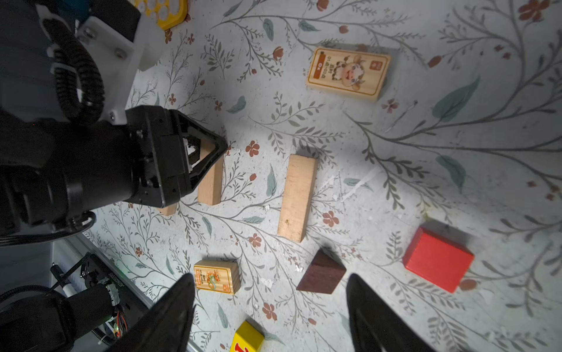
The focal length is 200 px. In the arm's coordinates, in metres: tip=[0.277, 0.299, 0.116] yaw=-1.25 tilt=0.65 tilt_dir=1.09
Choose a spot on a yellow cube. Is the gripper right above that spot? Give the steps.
Yellow cube: pixel (248, 339)
Where the gripper would land: (320, 227)
Offset right in the picture ≈ -0.075 m
Offset up in the picture ≈ -0.122 m
Picture right, in the arm's axes = (cos(yaw), sin(yaw)) = (cos(-1.25), sin(-1.25)) = (0.315, -0.949)
Picture up, in the arm's axes = (-sin(yaw), cos(yaw)) = (0.949, 0.315)
Move = offset right × picture right + offset up × picture up = -0.075 × (0.315, -0.949) + (-0.122) × (0.949, 0.315) = (-0.139, 0.033) m
Goal = tip + move = (0.277, 0.299) + (-0.139, 0.033) = (0.138, 0.332) m
Length of the move = √((-0.139)² + 0.033²) = 0.143 m
Lined up (within 0.02 m)? 0.143 ≥ 0.02, so no
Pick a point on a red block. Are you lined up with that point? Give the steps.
Red block: pixel (436, 258)
Where the gripper would land: (320, 227)
Offset right in the picture ≈ 0.084 m
Offset up in the picture ≈ -0.007 m
Picture right, in the arm's axes = (cos(yaw), sin(yaw)) = (cos(-1.25), sin(-1.25)) = (0.315, -0.949)
Picture up, in the arm's axes = (-sin(yaw), cos(yaw)) = (0.949, 0.315)
Move = offset right × picture right + offset up × picture up = 0.084 × (0.315, -0.949) + (-0.007) × (0.949, 0.315) = (0.020, -0.082) m
Goal = tip + move = (0.277, 0.299) + (0.020, -0.082) = (0.297, 0.217) m
Length of the move = √(0.020² + (-0.082)²) = 0.084 m
Lined up (within 0.02 m)? 0.084 ≥ 0.02, so no
